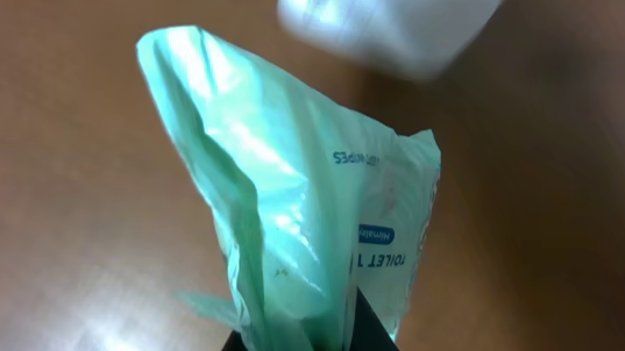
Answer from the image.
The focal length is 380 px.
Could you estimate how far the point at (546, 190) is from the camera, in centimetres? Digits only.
20.9
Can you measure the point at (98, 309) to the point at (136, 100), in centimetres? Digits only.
10.2
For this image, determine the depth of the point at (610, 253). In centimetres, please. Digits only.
21.2
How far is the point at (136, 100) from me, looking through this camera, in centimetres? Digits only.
18.2
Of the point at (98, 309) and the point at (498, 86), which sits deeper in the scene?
point at (498, 86)
